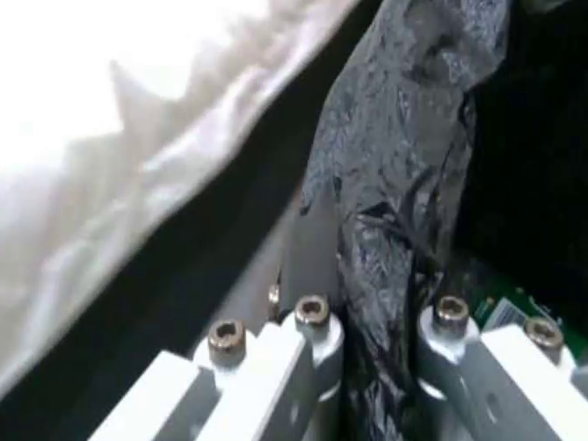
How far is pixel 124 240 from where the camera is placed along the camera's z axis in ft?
1.014

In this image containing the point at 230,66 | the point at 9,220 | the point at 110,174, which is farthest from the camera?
the point at 230,66

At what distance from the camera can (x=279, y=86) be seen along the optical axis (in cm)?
45.5

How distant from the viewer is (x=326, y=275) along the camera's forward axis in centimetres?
11.1

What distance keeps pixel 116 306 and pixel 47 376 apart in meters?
0.059

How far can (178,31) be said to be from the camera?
0.316 metres

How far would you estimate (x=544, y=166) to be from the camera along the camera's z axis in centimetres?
18.5

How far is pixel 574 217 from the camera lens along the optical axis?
7.71 inches

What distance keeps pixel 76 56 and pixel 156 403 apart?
0.741 feet

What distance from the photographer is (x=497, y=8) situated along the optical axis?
120mm

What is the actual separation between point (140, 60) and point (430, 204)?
239 mm

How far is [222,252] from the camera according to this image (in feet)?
1.467

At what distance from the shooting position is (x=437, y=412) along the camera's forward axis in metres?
0.098

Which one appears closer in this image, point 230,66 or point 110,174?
point 110,174

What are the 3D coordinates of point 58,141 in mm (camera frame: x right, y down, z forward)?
(-134, -34, 249)

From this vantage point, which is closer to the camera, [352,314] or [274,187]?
[352,314]

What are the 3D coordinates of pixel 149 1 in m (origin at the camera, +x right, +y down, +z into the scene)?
(-0.098, -0.112, 0.294)

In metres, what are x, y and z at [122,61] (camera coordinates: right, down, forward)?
(-0.110, -0.077, 0.278)

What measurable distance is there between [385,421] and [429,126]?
5.9cm

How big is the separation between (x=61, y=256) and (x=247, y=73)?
20.2 cm

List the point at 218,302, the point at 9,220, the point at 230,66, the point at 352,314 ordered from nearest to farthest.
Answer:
1. the point at 352,314
2. the point at 9,220
3. the point at 230,66
4. the point at 218,302

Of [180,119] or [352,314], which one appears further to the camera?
[180,119]

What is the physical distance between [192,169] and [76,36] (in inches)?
4.66
